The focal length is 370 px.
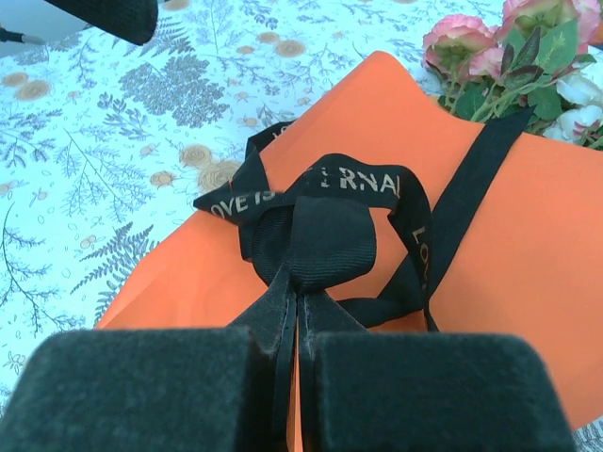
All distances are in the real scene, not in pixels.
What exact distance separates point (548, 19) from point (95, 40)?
0.526m

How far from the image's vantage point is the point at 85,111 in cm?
40.3

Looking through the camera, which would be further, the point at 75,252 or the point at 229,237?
the point at 75,252

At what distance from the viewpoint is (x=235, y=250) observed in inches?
9.01

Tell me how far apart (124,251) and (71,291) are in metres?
0.047

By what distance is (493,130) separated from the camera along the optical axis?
266mm

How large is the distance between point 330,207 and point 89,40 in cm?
53.0

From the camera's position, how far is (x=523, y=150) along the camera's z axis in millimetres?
253

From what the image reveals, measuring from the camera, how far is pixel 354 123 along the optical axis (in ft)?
0.917

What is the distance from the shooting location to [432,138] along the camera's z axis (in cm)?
27.1

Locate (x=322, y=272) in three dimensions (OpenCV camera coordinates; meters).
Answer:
(0.006, 0.014, 0.107)

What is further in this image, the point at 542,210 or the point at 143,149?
the point at 143,149

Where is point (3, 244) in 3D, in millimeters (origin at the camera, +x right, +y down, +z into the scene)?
(-249, 16, 304)

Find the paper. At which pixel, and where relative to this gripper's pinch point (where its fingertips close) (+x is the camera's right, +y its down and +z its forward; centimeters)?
[536,274], offset (13.6, 1.0, 6.2)

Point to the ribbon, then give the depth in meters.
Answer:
[320,235], 0.114 meters

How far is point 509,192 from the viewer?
0.784ft

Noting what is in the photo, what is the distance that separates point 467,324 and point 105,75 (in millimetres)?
469

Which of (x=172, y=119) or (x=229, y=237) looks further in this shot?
(x=172, y=119)

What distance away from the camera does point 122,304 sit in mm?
218
